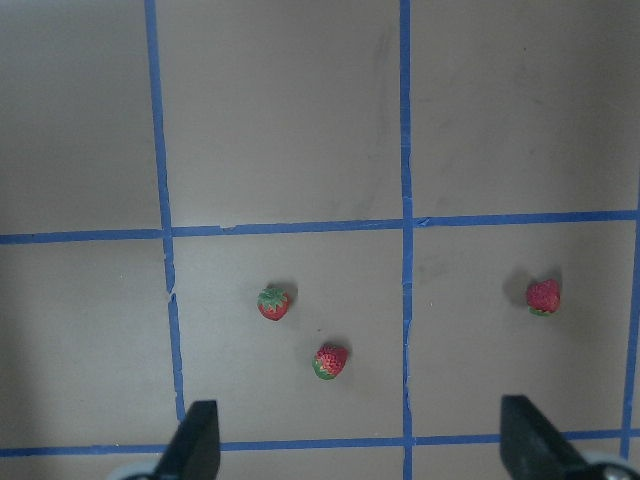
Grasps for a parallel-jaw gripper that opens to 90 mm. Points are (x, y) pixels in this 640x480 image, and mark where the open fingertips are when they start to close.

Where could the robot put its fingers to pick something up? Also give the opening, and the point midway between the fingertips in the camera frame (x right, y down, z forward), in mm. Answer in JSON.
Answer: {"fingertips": [[515, 296], [562, 295]], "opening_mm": 47, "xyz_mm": [222, 55, 473]}

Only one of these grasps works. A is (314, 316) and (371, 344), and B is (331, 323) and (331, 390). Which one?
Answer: B

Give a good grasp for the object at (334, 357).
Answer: [[323, 387], [327, 327]]

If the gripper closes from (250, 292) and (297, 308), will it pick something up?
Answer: Yes

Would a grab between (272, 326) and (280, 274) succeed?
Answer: Yes

